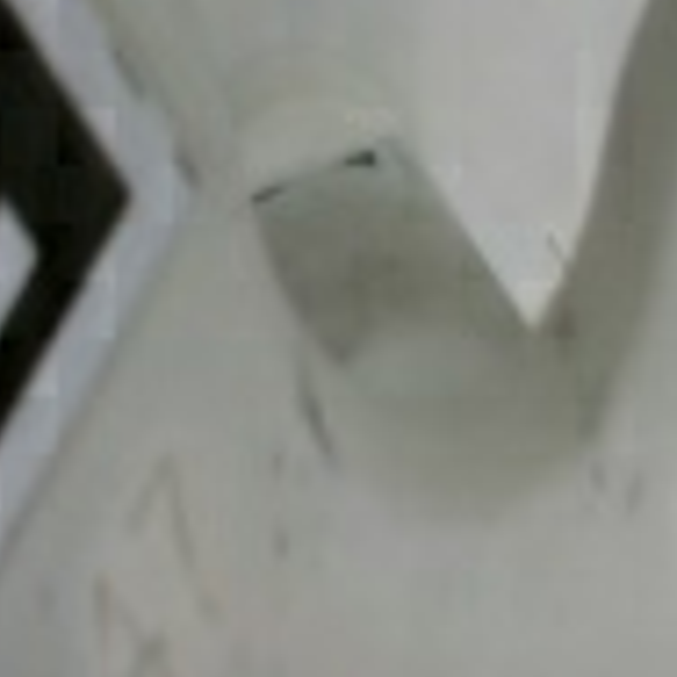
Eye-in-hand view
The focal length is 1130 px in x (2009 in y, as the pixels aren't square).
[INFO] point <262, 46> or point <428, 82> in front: point <262, 46>
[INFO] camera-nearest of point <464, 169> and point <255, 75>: point <255, 75>
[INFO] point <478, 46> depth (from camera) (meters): 0.177
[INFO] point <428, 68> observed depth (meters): 0.177
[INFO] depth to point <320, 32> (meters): 0.164
